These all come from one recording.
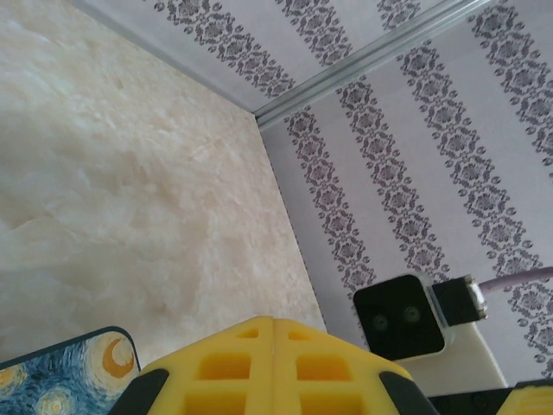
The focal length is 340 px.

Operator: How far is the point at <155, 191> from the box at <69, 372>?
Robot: It's about 238 mm.
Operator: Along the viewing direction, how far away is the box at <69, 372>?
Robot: 160 mm.
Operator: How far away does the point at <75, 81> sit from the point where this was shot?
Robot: I'd estimate 333 mm.
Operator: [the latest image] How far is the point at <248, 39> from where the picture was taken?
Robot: It's about 571 mm away.
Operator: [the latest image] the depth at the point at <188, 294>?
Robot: Estimated at 359 mm.
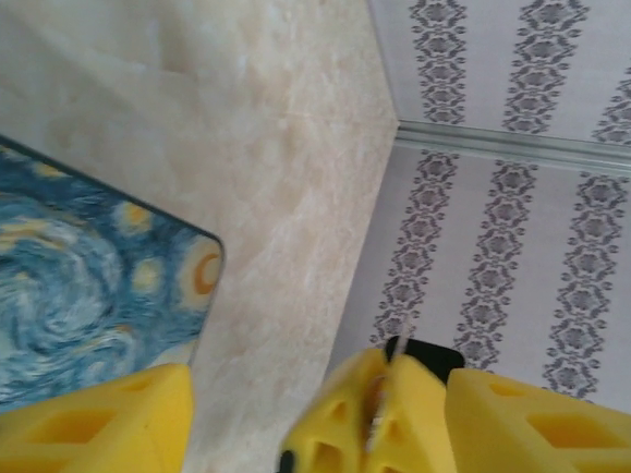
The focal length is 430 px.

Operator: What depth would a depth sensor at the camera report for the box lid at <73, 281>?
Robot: 133 mm or so.
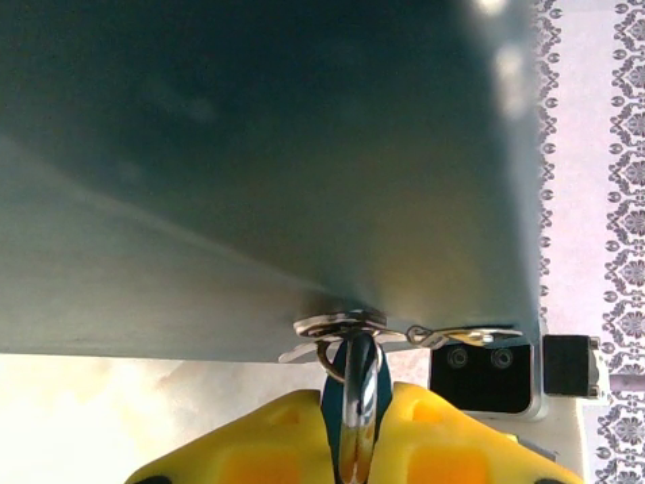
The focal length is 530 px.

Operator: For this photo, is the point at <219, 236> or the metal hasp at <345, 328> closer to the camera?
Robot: Going with the point at <219, 236>.
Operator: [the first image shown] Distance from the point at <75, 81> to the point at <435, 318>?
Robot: About 369 mm.
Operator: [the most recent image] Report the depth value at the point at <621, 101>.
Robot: Roughly 626 mm.
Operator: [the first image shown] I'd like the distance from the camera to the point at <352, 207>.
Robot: Looks like 710 mm.
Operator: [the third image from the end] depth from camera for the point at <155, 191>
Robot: Looks like 376 mm.
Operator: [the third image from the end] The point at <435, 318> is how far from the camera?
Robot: I'd estimate 170 mm.
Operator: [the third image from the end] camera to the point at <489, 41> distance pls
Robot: 612 mm, roughly.
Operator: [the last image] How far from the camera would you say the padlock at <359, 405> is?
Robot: 79 mm, roughly.
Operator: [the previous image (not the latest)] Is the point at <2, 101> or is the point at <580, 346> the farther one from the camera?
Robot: It would be the point at <580, 346>.
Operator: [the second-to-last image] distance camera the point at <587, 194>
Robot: Roughly 694 mm.
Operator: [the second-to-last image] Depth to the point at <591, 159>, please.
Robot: About 694 mm.
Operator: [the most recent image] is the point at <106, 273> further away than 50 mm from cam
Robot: Yes
